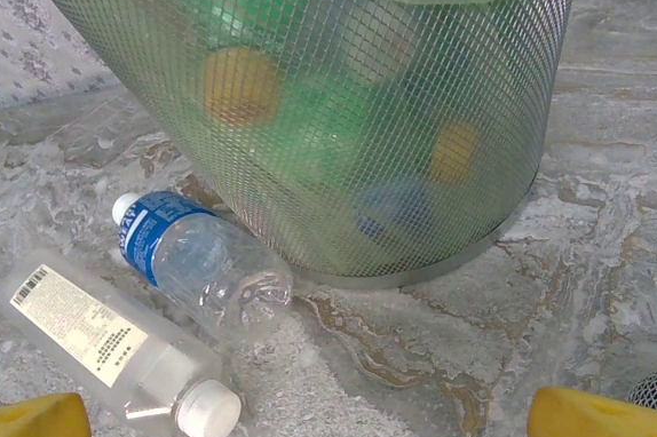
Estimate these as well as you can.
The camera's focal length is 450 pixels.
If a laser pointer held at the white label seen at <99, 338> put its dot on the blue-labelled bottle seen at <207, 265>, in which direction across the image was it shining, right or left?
Right
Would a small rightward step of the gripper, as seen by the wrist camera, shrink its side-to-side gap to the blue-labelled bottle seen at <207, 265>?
No
